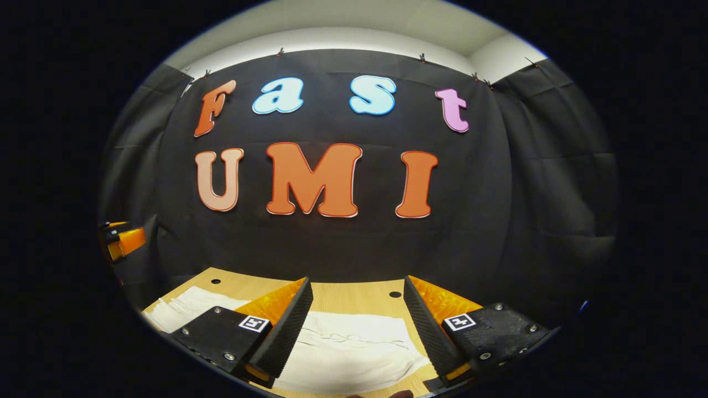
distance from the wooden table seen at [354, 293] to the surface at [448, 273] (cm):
53
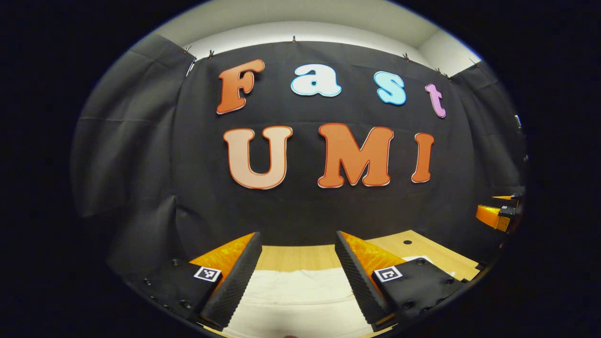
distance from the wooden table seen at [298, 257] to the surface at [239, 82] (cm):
107
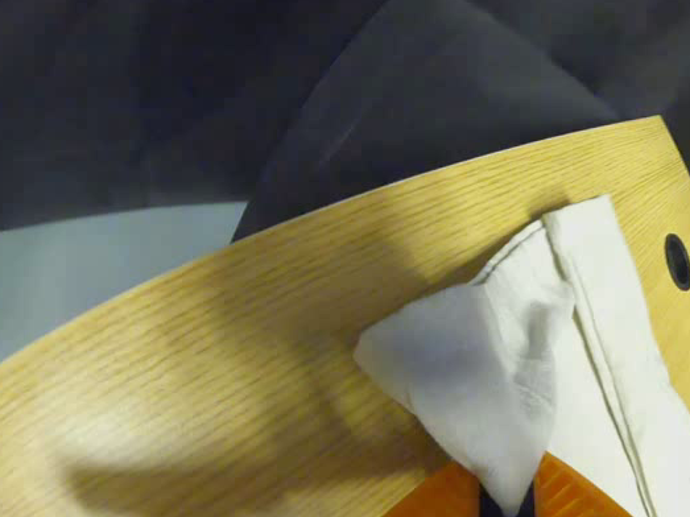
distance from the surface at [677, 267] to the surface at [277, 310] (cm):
34
